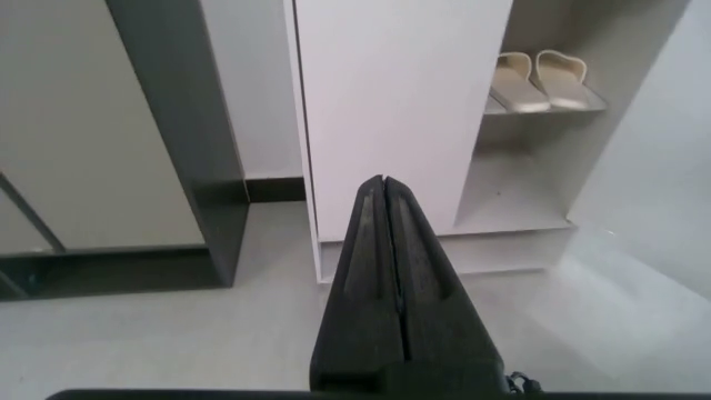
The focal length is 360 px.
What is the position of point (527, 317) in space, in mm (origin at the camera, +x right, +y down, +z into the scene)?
(400, 252, 819)

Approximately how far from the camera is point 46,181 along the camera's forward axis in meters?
0.614

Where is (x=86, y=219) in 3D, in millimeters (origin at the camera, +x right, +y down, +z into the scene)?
(-496, 25, 679)

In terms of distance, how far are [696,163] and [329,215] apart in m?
0.626

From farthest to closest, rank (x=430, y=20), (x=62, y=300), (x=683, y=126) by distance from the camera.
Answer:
(x=62, y=300) → (x=683, y=126) → (x=430, y=20)

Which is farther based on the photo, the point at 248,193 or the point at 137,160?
the point at 248,193

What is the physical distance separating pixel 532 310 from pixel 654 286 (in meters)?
0.326

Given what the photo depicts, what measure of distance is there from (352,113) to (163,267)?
22.03 inches

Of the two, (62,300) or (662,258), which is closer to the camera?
(662,258)

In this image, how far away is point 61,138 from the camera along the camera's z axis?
55.7 centimetres

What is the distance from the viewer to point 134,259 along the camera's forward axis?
79.2 cm

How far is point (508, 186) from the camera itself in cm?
88.6

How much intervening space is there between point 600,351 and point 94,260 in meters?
1.107

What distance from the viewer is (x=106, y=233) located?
27.90 inches

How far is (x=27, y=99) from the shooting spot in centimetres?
51.2

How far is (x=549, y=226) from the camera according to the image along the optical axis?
0.804 m

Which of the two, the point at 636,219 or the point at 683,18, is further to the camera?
the point at 636,219

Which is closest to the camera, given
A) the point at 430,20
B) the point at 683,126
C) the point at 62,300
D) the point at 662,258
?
the point at 430,20

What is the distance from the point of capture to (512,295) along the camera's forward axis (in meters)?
0.860

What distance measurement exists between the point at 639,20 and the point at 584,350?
2.112 ft

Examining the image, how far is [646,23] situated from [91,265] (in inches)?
46.11

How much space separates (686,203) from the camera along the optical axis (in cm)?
61.9

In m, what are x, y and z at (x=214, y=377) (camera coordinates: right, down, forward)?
(-0.273, 0.344, 0.729)
